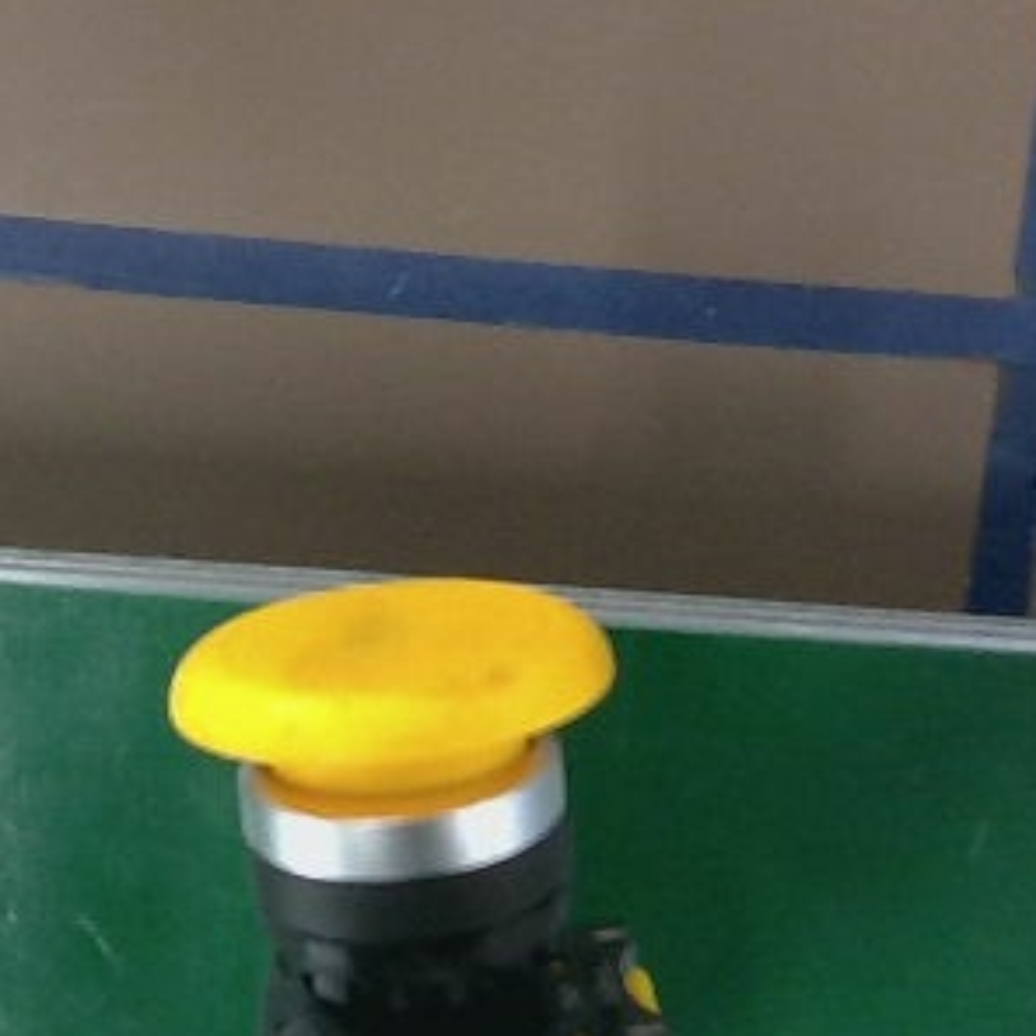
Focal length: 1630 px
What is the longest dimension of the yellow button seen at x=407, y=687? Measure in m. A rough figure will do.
about 0.04 m
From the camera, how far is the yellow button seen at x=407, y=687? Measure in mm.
about 142 mm
